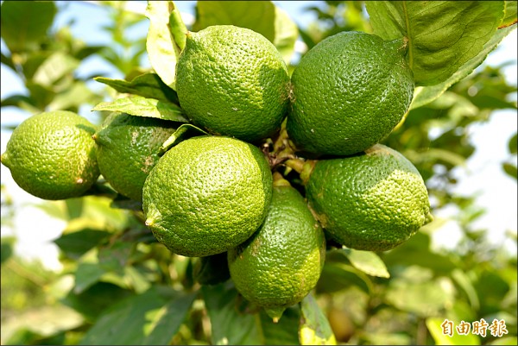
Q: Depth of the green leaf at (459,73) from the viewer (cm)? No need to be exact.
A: 40
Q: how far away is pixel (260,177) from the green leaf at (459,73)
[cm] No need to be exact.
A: 13
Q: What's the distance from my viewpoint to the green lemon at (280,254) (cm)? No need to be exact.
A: 36
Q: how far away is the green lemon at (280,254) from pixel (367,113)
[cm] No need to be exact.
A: 8
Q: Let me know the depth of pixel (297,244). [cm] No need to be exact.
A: 36
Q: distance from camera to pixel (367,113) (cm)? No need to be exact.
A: 35
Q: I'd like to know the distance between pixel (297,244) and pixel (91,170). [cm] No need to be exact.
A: 13
